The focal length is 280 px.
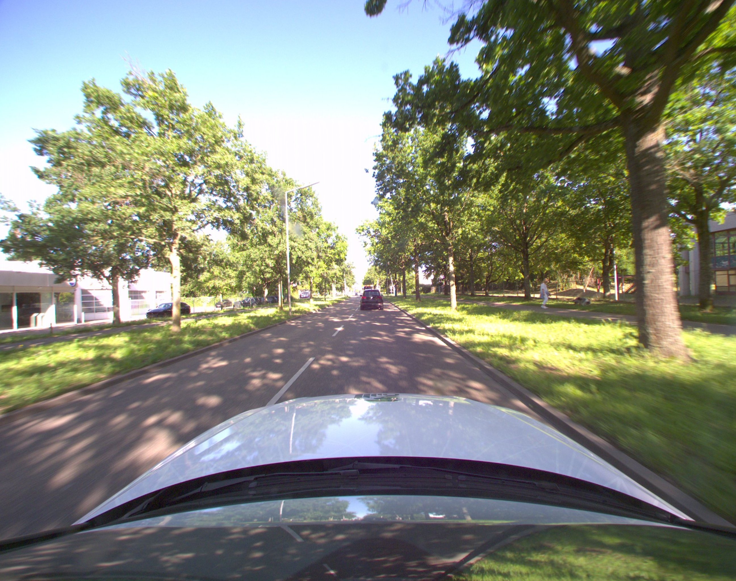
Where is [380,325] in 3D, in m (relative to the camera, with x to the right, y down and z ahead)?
(0.30, 1.57, 12.09)

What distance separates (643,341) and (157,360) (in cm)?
980

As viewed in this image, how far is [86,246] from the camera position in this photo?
32.0 ft

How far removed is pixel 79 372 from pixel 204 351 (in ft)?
9.05

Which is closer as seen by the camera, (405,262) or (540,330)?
(540,330)

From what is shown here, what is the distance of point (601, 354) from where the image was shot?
5001mm

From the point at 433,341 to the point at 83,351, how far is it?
9509 mm

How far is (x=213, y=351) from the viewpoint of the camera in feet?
25.7

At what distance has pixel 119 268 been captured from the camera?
50.0 feet

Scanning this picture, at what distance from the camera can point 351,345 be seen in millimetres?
7667

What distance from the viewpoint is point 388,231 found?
27.8 m

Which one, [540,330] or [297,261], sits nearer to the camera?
[540,330]

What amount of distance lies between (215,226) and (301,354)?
8072mm

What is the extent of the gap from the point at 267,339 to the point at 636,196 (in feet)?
32.6

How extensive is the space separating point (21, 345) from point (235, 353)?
811 centimetres

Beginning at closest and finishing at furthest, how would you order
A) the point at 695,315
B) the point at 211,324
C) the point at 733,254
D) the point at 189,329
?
the point at 695,315 → the point at 189,329 → the point at 211,324 → the point at 733,254

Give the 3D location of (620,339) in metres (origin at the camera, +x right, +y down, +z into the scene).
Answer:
(4.99, 1.02, 5.56)

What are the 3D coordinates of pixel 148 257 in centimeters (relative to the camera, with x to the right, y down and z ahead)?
(-1484, -205, 1819)

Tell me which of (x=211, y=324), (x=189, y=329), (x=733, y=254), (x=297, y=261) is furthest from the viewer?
(x=733, y=254)

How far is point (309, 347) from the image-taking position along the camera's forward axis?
24.6 feet

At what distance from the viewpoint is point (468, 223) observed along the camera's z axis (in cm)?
1418

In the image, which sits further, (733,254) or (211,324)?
(733,254)

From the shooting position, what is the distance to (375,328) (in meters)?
11.2
